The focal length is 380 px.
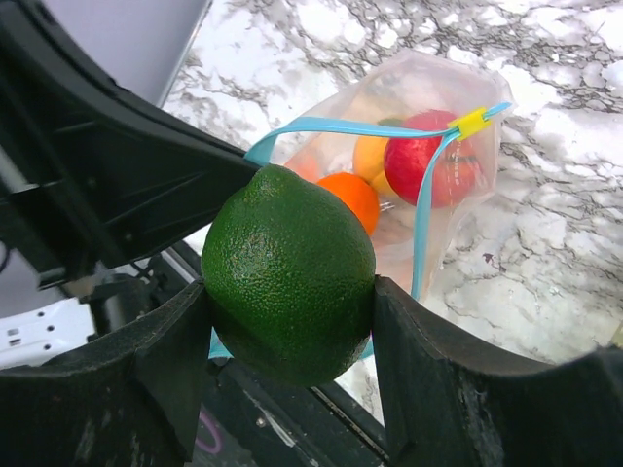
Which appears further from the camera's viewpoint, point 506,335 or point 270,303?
point 506,335

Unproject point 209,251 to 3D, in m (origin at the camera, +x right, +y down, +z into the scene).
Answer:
(-0.034, 0.005, 0.125)

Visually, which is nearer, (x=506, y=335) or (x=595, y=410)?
(x=595, y=410)

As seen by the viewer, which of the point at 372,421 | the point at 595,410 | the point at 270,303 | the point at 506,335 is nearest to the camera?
the point at 595,410

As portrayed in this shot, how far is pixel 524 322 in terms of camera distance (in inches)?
13.87

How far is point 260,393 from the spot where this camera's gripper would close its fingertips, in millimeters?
381

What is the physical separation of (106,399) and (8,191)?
0.103 meters

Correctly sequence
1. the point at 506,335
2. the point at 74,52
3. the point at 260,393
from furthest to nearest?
the point at 260,393 > the point at 506,335 > the point at 74,52

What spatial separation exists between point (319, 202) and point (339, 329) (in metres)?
0.041

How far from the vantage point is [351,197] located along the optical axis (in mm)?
348

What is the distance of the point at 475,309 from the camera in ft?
1.222

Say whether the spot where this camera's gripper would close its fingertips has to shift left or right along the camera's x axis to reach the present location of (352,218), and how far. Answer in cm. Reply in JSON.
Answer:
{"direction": "right", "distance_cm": 1.9}

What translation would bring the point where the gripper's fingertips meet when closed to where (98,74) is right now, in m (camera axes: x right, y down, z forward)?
(-0.080, -0.084, 0.000)

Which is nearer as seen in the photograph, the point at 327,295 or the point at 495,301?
the point at 327,295

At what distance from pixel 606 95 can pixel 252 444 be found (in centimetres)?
53.5

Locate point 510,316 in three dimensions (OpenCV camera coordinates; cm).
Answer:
(18.5, 7.6, 35.8)

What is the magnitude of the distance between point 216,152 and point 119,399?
0.121 metres

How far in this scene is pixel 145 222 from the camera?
170 mm

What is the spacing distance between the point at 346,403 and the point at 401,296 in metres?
0.357

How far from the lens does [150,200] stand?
165 millimetres

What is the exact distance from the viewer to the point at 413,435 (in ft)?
0.272

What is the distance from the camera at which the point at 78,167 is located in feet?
0.467

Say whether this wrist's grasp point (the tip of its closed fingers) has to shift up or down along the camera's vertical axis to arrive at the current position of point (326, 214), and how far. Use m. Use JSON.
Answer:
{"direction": "up", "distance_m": 0.027}

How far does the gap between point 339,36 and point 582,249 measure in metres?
0.352

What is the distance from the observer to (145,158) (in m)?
0.154

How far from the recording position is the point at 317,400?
446mm

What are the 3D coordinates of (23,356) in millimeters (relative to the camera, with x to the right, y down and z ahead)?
(-280, 116, 362)
